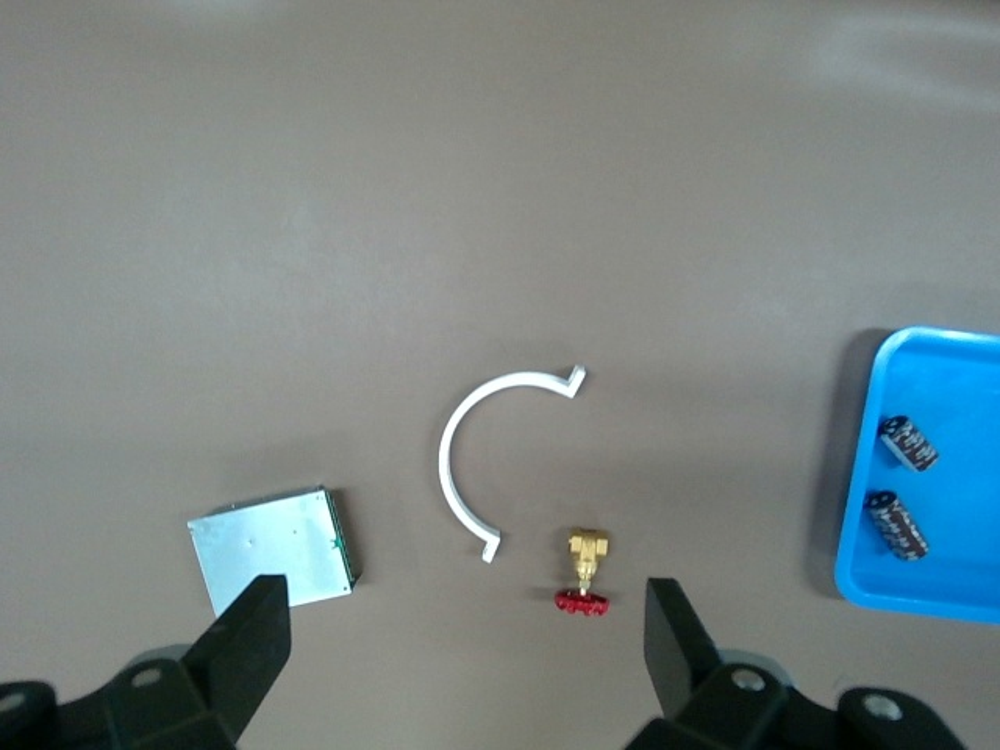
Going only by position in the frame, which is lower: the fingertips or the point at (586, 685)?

the point at (586, 685)

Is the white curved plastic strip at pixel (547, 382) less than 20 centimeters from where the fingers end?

no

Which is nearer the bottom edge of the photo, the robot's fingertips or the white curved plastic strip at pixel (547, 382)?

the robot's fingertips

